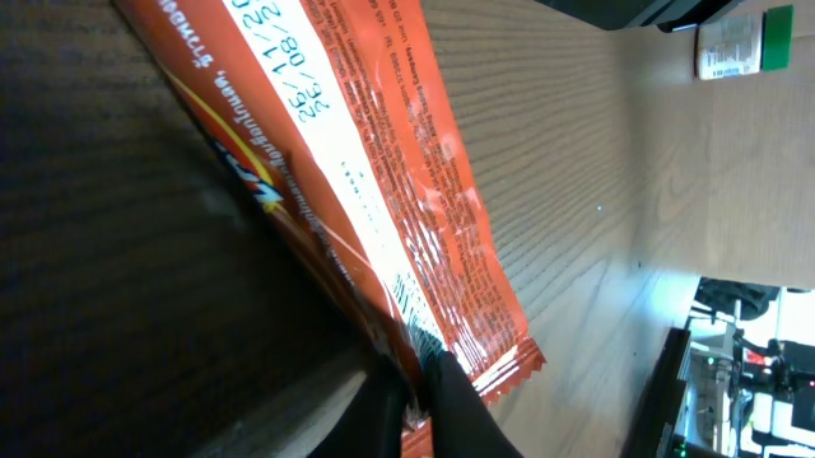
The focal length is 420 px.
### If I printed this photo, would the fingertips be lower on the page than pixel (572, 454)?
No.

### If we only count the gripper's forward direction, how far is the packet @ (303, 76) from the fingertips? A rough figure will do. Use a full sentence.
The remaining forward travel before the fingers are even with the packet is 7 millimeters.

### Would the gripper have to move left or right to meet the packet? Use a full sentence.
For alignment with the packet, the direction of travel is left.

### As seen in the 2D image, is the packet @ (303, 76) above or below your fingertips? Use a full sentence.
The packet @ (303, 76) appears above the fingertips in the 2D image.

